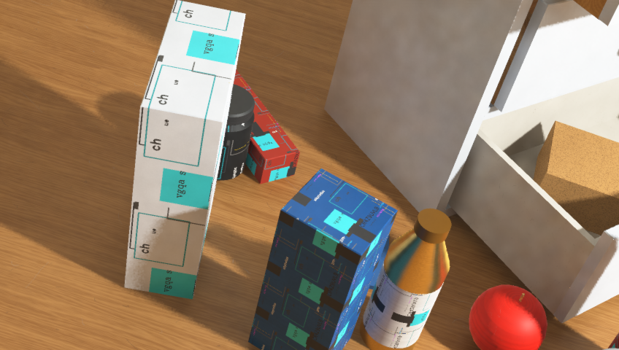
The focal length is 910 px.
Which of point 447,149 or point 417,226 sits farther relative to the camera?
point 447,149

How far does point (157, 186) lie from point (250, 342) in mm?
180

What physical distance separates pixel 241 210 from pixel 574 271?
0.35 meters

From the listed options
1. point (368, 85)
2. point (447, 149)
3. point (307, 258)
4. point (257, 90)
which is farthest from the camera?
point (257, 90)

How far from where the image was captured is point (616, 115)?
3.940ft

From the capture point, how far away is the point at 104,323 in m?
0.83

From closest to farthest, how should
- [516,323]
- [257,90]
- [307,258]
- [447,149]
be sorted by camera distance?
1. [307,258]
2. [516,323]
3. [447,149]
4. [257,90]

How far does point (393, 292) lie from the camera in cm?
81.3

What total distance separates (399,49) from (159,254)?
0.35 m

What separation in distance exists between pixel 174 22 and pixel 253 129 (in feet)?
0.76

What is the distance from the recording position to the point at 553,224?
0.90 metres

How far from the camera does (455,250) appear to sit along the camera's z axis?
992 mm

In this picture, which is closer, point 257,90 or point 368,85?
point 368,85

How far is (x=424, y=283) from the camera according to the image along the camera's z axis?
0.80 m

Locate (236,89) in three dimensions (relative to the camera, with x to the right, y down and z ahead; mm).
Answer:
(-77, -91, 967)

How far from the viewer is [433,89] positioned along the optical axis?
3.115 feet

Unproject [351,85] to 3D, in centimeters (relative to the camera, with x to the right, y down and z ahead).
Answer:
(4.9, -10.5, 106.8)

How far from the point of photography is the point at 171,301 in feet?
2.84

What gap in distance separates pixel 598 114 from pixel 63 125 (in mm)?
663

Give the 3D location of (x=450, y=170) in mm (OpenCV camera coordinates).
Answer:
(150, -4, 961)

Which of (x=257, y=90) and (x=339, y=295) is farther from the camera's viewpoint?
(x=257, y=90)

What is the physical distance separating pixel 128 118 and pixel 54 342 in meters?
0.32

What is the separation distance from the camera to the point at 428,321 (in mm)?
911
